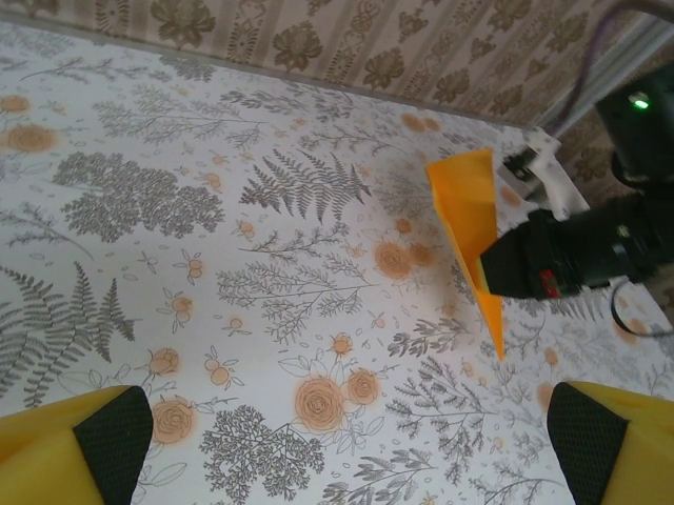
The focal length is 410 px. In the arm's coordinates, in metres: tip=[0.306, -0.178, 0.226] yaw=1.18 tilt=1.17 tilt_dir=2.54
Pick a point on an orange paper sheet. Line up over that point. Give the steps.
Orange paper sheet: pixel (461, 179)
Going straight down, the gripper lands: below the image
Error right in the image ≈ 0.171 m
Error up in the image ≈ 0.260 m
Image right, in the arm's axes = (cos(yaw), sin(yaw)) = (cos(1.18), sin(1.18)) = (0.381, 0.925)
Image up, in the arm's axes = (-sin(yaw), cos(yaw)) = (-0.925, 0.381)
Move = error right × image right + error up × image up = 0.171 × (0.381, 0.925) + 0.260 × (-0.925, 0.381) = (-0.175, 0.257) m
Target = tip + move = (0.306, -0.178) + (-0.175, 0.257) = (0.131, 0.079) m
Distance to move = √((-0.175)² + 0.257²) = 0.311 m
Lined up before moving (within 0.02 m)? 0.311 ≥ 0.02, so no
